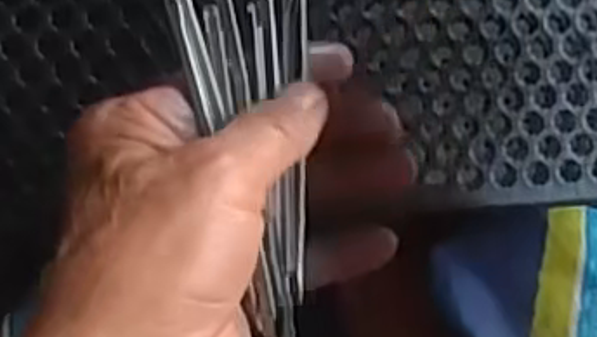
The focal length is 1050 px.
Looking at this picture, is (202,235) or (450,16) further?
(450,16)

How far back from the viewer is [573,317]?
0.47 meters

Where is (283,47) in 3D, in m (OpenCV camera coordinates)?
(-0.005, -0.038, 0.326)

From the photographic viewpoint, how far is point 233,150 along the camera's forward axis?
28.2 cm

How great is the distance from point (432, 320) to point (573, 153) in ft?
0.40

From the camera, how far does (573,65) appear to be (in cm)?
38.2

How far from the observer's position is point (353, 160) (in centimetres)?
33.6

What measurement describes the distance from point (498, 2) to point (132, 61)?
133 mm

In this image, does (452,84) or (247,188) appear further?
(452,84)

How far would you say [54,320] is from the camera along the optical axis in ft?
0.84

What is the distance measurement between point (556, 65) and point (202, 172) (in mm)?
165

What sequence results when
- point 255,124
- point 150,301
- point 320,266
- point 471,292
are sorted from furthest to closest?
point 471,292 → point 320,266 → point 255,124 → point 150,301

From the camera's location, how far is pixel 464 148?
376mm

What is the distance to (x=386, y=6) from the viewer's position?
14.52 inches

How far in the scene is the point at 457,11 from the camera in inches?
14.77

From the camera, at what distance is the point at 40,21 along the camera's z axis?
349 millimetres

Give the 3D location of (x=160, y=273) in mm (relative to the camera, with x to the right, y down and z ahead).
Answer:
(-34, 26, 260)

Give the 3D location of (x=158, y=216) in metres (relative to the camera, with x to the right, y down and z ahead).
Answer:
(-0.035, 0.012, 0.265)

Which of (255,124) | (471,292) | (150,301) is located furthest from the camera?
(471,292)

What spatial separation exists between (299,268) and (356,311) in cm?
15.6

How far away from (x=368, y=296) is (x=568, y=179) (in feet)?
0.45

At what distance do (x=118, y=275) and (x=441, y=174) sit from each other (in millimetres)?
150

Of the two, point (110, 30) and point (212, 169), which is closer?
point (212, 169)
